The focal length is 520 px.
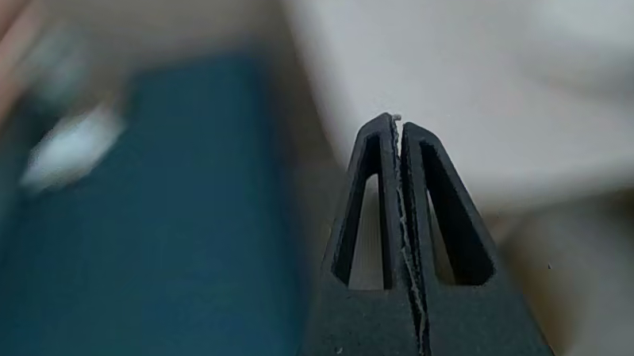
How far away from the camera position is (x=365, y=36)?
75.2 cm

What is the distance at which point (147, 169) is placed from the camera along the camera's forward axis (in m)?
1.039

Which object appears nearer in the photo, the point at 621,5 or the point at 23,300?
the point at 621,5

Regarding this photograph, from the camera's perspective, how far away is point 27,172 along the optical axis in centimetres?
104.7

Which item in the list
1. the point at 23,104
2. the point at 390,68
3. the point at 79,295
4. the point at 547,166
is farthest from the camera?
the point at 23,104

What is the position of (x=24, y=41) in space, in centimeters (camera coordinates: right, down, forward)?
(-59.8, -28.0, 107.9)

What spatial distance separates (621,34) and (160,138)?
2.928ft

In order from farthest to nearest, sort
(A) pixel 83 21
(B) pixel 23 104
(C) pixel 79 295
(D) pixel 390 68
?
(A) pixel 83 21, (B) pixel 23 104, (C) pixel 79 295, (D) pixel 390 68

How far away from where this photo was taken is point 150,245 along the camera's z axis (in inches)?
33.91

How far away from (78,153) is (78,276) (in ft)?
1.088

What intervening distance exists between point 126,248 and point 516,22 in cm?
70.2

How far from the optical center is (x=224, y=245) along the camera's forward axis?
83.7 centimetres

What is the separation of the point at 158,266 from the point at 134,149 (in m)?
0.365

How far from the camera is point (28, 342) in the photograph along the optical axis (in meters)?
0.742

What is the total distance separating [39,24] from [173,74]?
32.4cm

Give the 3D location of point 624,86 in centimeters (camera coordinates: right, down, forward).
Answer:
(34.2, -10.1, 55.2)

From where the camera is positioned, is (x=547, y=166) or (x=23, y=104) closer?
(x=547, y=166)

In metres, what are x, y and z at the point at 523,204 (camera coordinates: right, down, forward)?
(0.180, 0.023, 0.444)

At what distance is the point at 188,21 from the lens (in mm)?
1430

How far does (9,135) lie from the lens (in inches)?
40.55

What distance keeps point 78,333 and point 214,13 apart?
0.963 m

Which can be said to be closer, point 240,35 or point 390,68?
point 390,68

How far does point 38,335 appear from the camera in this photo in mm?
749
